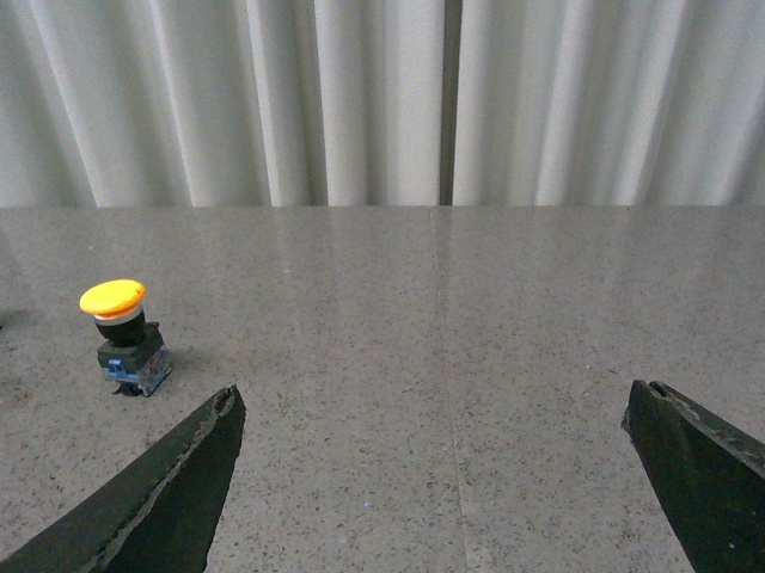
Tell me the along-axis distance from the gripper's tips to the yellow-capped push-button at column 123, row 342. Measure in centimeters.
Approximately 17.5 centimeters.
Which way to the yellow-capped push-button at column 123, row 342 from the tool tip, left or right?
Should be left.
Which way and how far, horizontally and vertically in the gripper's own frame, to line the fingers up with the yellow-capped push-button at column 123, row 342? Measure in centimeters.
Shift 17.8 centimeters to the left and 11.3 centimeters down.
